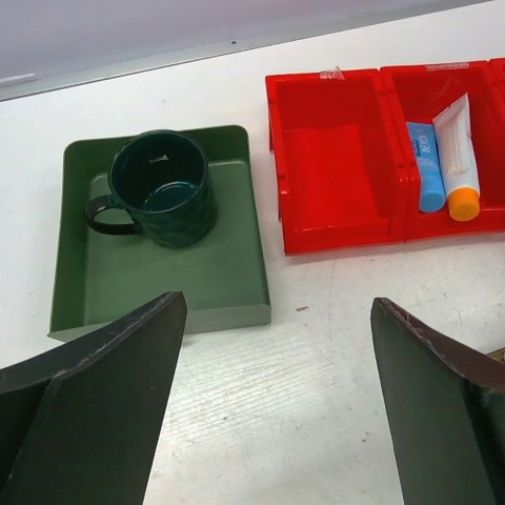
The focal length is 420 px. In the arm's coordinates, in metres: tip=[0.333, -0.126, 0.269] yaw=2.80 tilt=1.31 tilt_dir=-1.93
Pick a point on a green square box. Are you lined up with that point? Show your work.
Green square box: pixel (108, 274)
Going straight down, the gripper lands at: (276, 390)
Error right in the picture: about -0.172 m
Error up in the picture: about 0.109 m
Picture right, in the arm's axes = (cos(yaw), sin(yaw)) = (cos(2.80), sin(2.80)) = (-0.942, 0.335)
Picture up, in the arm's axes = (-sin(yaw), cos(yaw)) = (-0.335, -0.942)
Move = error right * picture right + error up * picture up = -0.172 * (-0.942, 0.335) + 0.109 * (-0.335, -0.942) = (0.126, -0.160) m
New position = tip + move = (0.333, -0.126) + (0.126, -0.160) = (0.459, -0.286) m
Distance to move = sqrt(0.126^2 + (-0.160)^2) = 0.204 m
Lined up (within 0.02 m)? 0.204 >= 0.02, so no
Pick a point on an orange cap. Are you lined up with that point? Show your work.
Orange cap: pixel (464, 199)
Going straight down, the gripper lands at: (276, 390)
Error right in the picture: about 0.169 m
Error up in the picture: about 0.161 m
Picture right, in the arm's axes = (cos(yaw), sin(yaw)) = (cos(2.80), sin(2.80)) = (-0.942, 0.335)
Picture up, in the arm's axes = (-sin(yaw), cos(yaw)) = (-0.335, -0.942)
Move = error right * picture right + error up * picture up = 0.169 * (-0.942, 0.335) + 0.161 * (-0.335, -0.942) = (-0.213, -0.095) m
New position = tip + move = (0.333, -0.126) + (-0.213, -0.095) = (0.120, -0.221) m
Distance to move = sqrt((-0.213)^2 + (-0.095)^2) = 0.233 m
Lined up (within 0.02 m)? 0.233 >= 0.02, so no
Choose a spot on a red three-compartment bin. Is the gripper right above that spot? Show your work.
Red three-compartment bin: pixel (347, 173)
Going straight down, the gripper lands at: (276, 390)
Error right in the picture: about 0.073 m
Error up in the picture: about 0.232 m
Picture right, in the arm's axes = (cos(yaw), sin(yaw)) = (cos(2.80), sin(2.80)) = (-0.942, 0.335)
Picture up, in the arm's axes = (-sin(yaw), cos(yaw)) = (-0.335, -0.942)
Move = error right * picture right + error up * picture up = 0.073 * (-0.942, 0.335) + 0.232 * (-0.335, -0.942) = (-0.146, -0.194) m
New position = tip + move = (0.333, -0.126) + (-0.146, -0.194) = (0.187, -0.320) m
Distance to move = sqrt((-0.146)^2 + (-0.194)^2) = 0.243 m
Lined up (within 0.02 m)? 0.243 >= 0.02, so no
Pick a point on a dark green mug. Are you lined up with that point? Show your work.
Dark green mug: pixel (158, 178)
Going straight down, the gripper lands at: (276, 390)
Error right in the picture: about -0.128 m
Error up in the picture: about 0.205 m
Picture right, in the arm's axes = (cos(yaw), sin(yaw)) = (cos(2.80), sin(2.80)) = (-0.942, 0.335)
Picture up, in the arm's axes = (-sin(yaw), cos(yaw)) = (-0.335, -0.942)
Move = error right * picture right + error up * picture up = -0.128 * (-0.942, 0.335) + 0.205 * (-0.335, -0.942) = (0.052, -0.236) m
New position = tip + move = (0.333, -0.126) + (0.052, -0.236) = (0.385, -0.362) m
Distance to move = sqrt(0.052^2 + (-0.236)^2) = 0.242 m
Lined up (within 0.02 m)? 0.242 >= 0.02, so no
